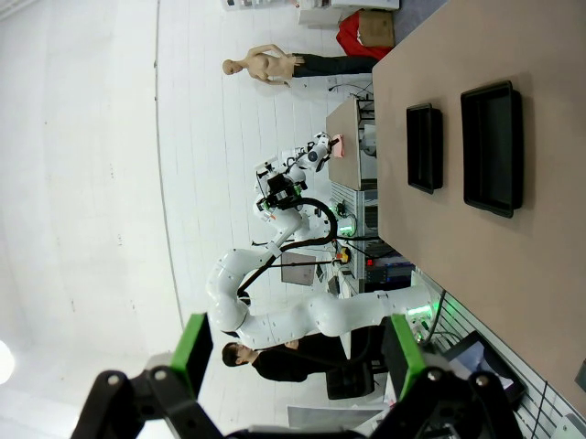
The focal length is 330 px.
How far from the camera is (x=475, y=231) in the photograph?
0.526 m

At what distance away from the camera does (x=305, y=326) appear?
0.985m

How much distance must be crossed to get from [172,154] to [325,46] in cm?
212.4

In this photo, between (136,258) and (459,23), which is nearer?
(459,23)

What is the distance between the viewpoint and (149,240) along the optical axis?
3.417 meters

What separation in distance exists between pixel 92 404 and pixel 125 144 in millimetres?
3719

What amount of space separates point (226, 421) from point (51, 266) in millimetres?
2776

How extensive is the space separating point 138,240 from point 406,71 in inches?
133.21

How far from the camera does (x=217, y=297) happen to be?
941 mm

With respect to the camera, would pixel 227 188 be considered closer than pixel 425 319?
No

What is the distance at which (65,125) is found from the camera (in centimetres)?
302.0

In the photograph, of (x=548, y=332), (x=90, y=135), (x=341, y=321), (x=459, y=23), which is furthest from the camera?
(x=90, y=135)

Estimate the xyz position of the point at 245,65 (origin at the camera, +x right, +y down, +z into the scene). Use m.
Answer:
(-0.479, -1.661, 3.035)

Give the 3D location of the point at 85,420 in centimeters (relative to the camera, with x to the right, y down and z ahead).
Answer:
(-6.0, 5.6, 6.9)

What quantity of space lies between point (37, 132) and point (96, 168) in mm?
1016

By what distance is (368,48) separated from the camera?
2857 millimetres

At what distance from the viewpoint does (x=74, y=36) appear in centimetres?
282.8

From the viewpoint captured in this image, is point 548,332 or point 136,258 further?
point 136,258

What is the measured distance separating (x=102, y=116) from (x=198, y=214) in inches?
63.25

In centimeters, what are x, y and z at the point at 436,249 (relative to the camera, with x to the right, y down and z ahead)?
(32.3, 4.8, 68.8)

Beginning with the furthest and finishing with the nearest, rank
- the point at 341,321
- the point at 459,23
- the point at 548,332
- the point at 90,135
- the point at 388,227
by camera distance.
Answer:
1. the point at 90,135
2. the point at 388,227
3. the point at 341,321
4. the point at 459,23
5. the point at 548,332

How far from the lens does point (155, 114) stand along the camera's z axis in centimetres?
319.7

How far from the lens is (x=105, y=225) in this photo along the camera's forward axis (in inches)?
129.83
